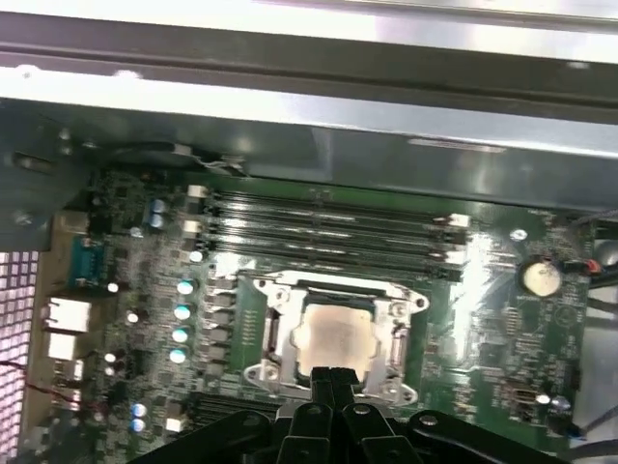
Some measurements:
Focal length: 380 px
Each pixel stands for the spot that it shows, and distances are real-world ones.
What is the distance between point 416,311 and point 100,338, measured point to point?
19.7 cm.
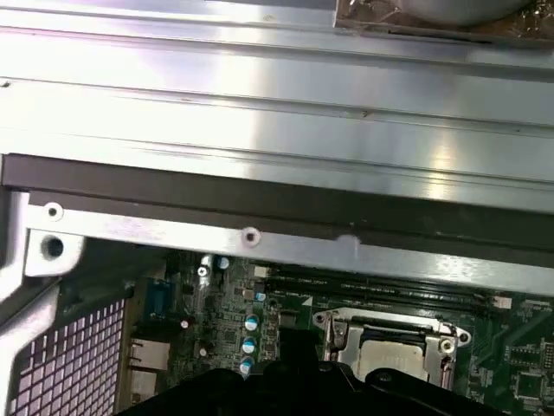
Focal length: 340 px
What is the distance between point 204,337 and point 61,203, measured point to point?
17.5 cm.
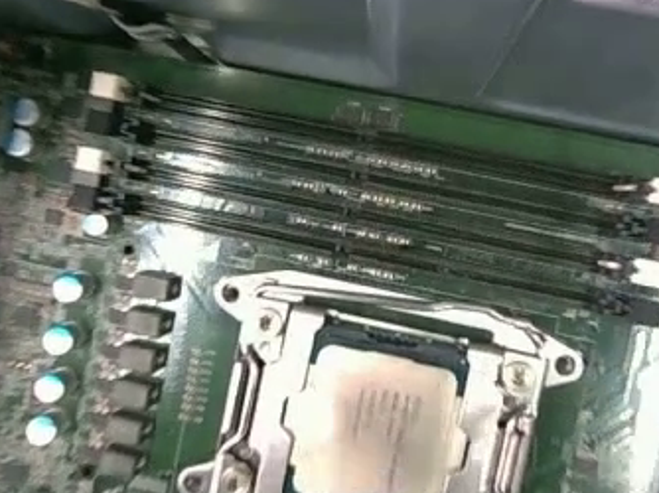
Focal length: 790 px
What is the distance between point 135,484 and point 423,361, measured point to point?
9.2 cm.
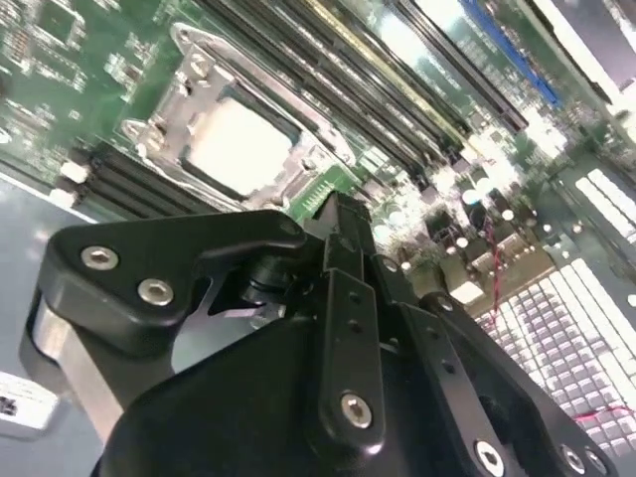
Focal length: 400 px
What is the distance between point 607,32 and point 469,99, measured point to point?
8.3 cm.
